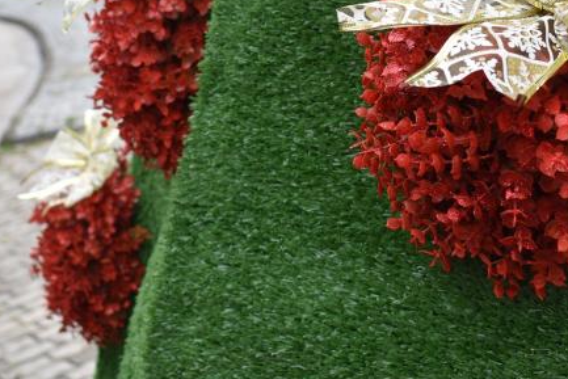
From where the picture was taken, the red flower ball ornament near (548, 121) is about 87.9cm away.
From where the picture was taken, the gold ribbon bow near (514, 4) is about 89.2cm away.
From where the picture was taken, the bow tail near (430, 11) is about 89.3cm away.
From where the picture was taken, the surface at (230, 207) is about 97.9cm away.
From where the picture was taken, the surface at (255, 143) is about 97.6cm away.
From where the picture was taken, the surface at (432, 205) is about 91.0cm away.
